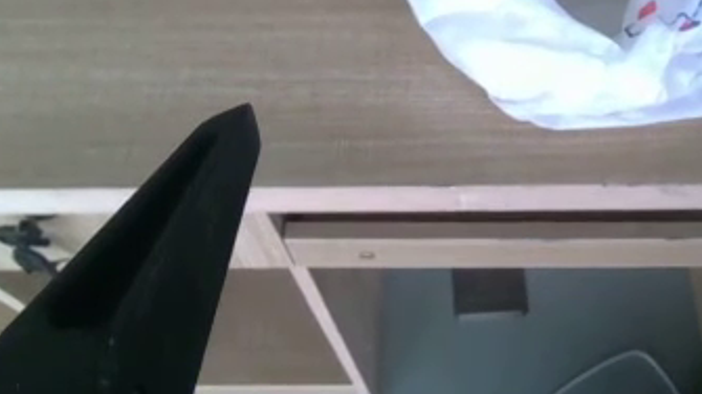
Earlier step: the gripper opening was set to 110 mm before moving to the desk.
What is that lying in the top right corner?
It looks like a crumpled white plastic bag with some red and blue printing.
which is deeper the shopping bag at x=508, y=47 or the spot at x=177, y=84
The spot at x=177, y=84.
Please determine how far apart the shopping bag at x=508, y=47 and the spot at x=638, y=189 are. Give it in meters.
0.105 metres.
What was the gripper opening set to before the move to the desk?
It was set to 110 mm.
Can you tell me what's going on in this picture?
A black pointed gripper finger reaches over a wooden desk with a crumpled white bag on it, with open shelving and a grey area visible below the desk's edge.
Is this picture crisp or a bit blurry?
A bit blurry
